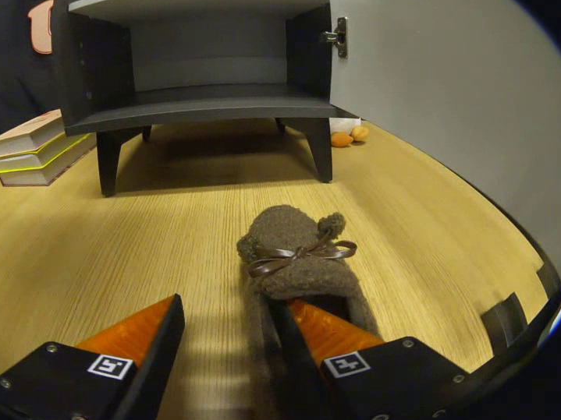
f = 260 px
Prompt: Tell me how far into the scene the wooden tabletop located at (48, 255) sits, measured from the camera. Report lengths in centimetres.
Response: The camera is 19.5 centimetres from the wooden tabletop located at (48, 255).

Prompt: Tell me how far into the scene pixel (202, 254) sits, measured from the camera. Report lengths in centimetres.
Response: The camera is 23.0 centimetres from pixel (202, 254).

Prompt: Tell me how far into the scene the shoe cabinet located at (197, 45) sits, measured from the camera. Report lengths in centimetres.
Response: The camera is 37.4 centimetres from the shoe cabinet located at (197, 45).

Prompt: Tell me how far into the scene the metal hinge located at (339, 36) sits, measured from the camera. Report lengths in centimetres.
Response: The camera is 21.9 centimetres from the metal hinge located at (339, 36).

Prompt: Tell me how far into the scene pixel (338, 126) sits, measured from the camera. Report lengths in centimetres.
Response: The camera is 48.6 centimetres from pixel (338, 126).

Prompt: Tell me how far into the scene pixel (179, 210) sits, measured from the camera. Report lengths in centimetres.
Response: The camera is 28.6 centimetres from pixel (179, 210).

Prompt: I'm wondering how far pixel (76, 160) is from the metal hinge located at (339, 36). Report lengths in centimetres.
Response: The distance is about 51.3 centimetres.

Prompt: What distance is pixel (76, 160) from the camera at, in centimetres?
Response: Somewhere near 37.6 centimetres.

